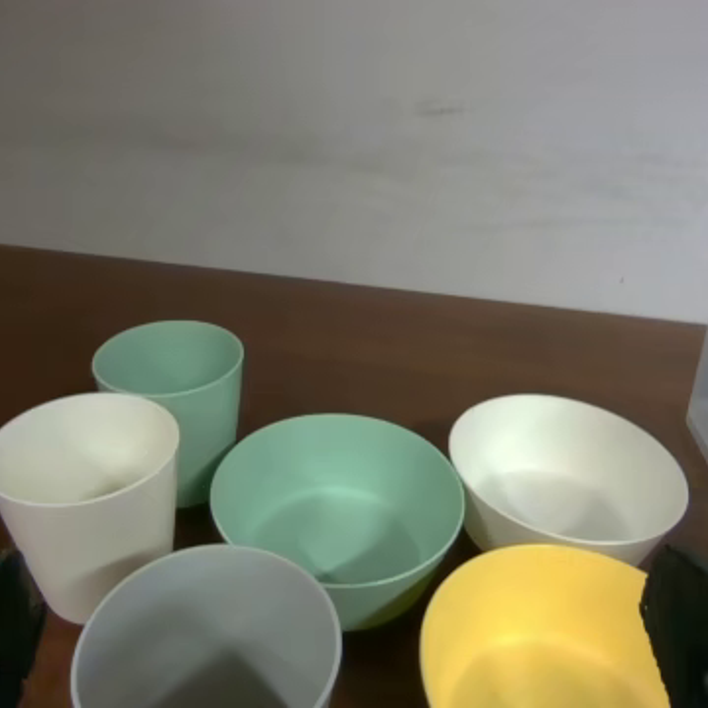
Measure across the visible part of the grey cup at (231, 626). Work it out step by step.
True size ≈ 7.6 cm
Endpoints: (87, 626), (339, 626)
Size in the image = 339 - 87 = 252 px
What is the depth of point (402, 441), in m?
0.347
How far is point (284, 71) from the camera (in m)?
0.561
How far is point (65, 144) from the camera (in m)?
0.632
